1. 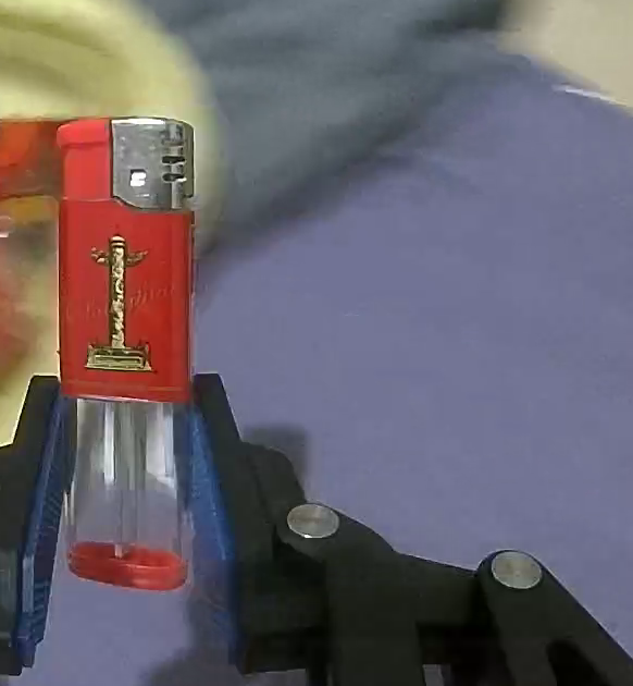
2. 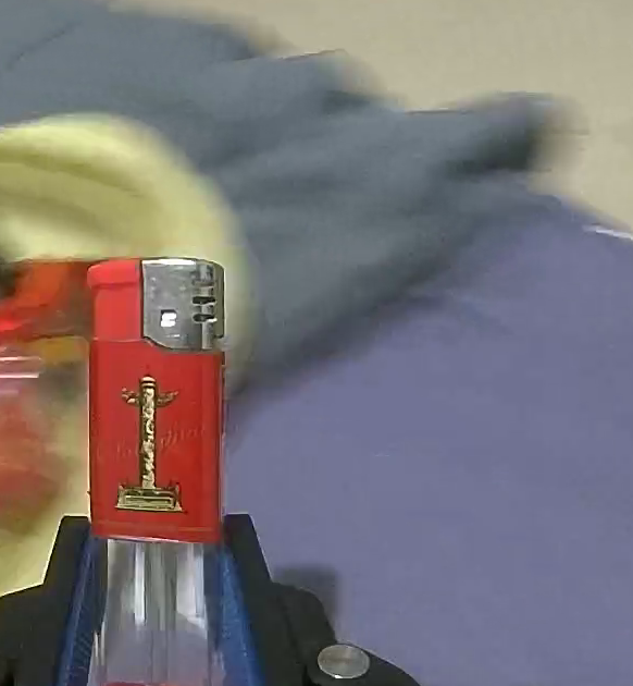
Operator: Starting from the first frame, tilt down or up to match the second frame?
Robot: up
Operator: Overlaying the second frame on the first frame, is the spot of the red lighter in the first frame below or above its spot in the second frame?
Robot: above
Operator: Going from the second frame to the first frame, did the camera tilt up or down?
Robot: down
